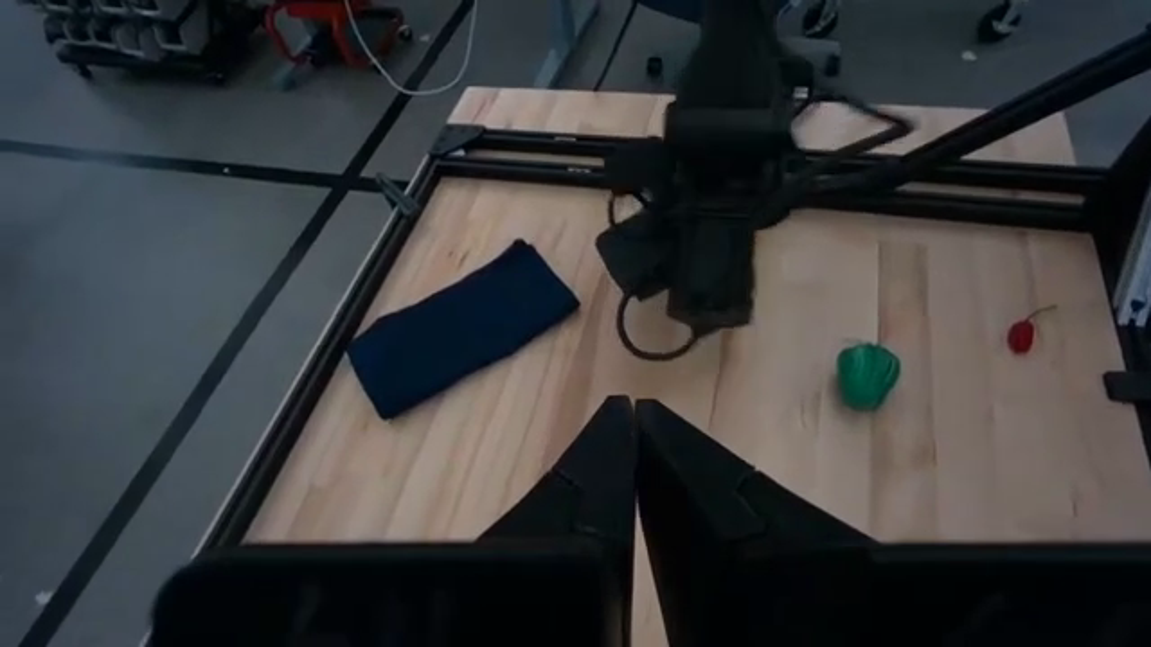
> longest dimension the dark blue cloth near [437, 340]
Roughly is fine.
9 inches
